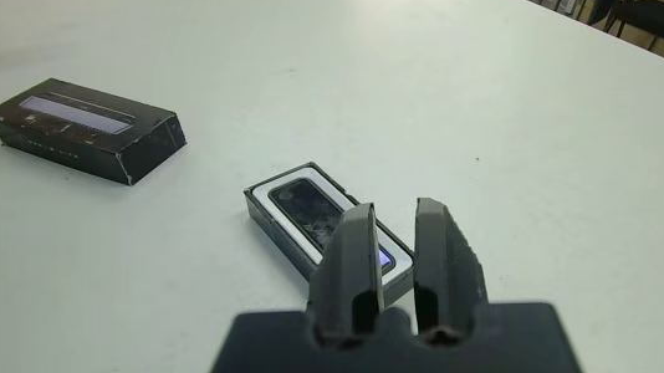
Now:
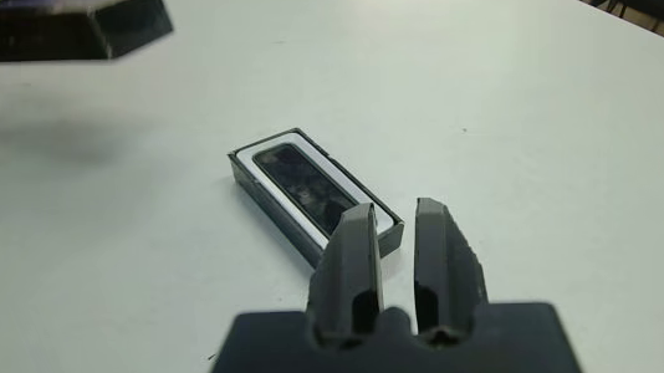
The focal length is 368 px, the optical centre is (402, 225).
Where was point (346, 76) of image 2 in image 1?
[356, 105]
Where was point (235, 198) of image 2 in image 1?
[250, 235]
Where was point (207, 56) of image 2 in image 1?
[218, 86]
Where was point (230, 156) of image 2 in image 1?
[246, 193]
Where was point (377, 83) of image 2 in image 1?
[387, 112]
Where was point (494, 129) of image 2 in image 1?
[506, 158]
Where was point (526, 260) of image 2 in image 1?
[545, 297]
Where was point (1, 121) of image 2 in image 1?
[11, 154]
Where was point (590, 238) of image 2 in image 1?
[608, 272]
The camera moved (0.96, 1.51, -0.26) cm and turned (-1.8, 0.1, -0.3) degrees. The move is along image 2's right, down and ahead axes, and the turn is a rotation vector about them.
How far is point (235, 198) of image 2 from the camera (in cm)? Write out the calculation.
Match in image 1: (250, 235)
Lens distortion: small
Without the rotation = (250, 235) rotated by (1.8, -0.1, 0.3) degrees = (249, 223)
Shift in y = 223 - 198 = 25 px
Pixels from centre = 223 - 225 = -2 px
Depth = (focal length × move down - pixels from centre × move ahead) / shift = (368 × 1.51 - (-2) × (-0.26)) / 25 = (555.68 - 0.52) / 25 = 555.16 / 25 = 22.2 cm
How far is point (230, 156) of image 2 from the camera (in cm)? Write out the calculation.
Match in image 1: (246, 193)
Lens distortion: small
Without the rotation = (246, 193) rotated by (1.8, -0.1, 0.3) degrees = (245, 180)
Shift in y = 180 - 156 = 24 px
Pixels from centre = 180 - 225 = -45 px
Depth = (focal length × move down - pixels from centre × move ahead) / shift = (368 × 1.51 - (-45) × (-0.26)) / 24 = (555.68 - 11.7) / 24 = 543.98 / 24 = 22.7 cm
